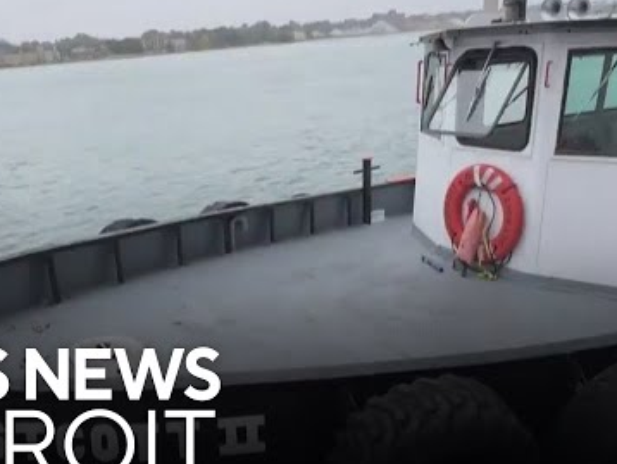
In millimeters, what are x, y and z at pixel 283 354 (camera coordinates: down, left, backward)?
(765, 155, -4240)

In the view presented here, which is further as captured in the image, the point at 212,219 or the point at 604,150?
the point at 212,219

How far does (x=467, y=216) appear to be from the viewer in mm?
5161

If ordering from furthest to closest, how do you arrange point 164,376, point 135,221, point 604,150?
point 135,221 > point 604,150 > point 164,376

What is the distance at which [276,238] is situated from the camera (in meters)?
6.78

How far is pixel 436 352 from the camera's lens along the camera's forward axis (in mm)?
4136

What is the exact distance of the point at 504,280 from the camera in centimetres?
508

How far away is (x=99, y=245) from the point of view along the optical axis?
5.59 m

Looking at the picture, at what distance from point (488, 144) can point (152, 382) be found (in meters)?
3.03

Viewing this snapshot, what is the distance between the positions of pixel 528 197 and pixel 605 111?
765mm

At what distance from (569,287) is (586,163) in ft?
2.97

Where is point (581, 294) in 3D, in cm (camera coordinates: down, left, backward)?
(44, -193, -475)

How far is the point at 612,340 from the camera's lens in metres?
3.53

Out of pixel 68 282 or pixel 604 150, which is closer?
pixel 604 150

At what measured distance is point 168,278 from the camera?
578 centimetres

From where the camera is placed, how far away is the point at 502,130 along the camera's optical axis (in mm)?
4875

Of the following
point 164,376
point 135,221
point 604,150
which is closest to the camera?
point 164,376

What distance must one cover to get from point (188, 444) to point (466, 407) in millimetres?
1271

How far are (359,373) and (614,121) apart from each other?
2.59 metres

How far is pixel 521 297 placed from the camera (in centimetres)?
479

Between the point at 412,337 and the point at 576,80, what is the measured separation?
2.00 m

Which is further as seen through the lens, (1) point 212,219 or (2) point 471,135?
(1) point 212,219

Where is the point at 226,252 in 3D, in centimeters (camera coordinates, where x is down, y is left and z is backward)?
(19, 77, -639)
